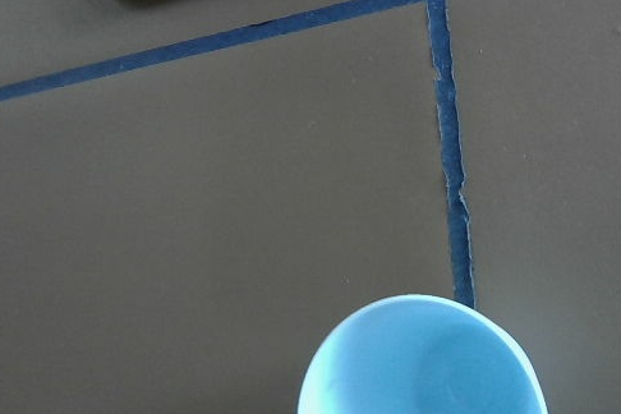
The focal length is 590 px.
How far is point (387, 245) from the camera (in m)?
0.274
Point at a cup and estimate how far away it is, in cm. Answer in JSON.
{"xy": [424, 387], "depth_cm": 24.1}
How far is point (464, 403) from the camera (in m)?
0.241
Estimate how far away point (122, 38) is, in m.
0.347
